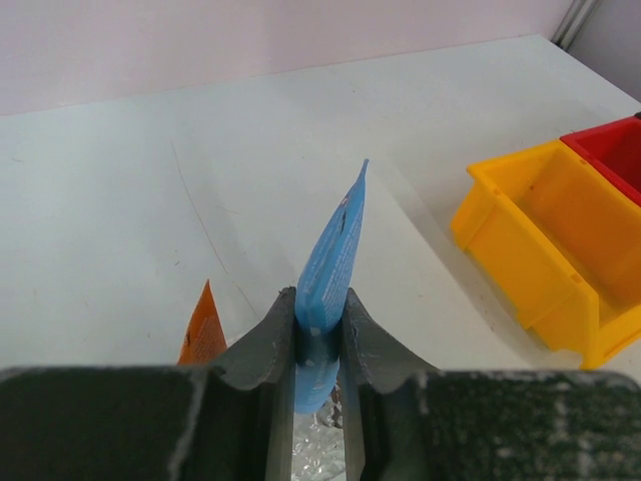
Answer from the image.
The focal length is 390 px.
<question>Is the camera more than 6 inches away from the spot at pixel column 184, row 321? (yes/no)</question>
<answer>yes</answer>
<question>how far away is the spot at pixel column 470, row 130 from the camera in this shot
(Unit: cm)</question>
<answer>approx. 49.7 centimetres</answer>
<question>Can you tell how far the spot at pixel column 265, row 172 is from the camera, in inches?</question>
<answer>approx. 16.1 inches</answer>
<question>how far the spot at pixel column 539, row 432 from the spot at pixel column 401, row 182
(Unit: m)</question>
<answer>approx. 0.406 metres</answer>
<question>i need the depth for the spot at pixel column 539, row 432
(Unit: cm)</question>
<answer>approx. 3.1 centimetres</answer>
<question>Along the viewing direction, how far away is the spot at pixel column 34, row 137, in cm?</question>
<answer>approx. 39.8 centimetres</answer>
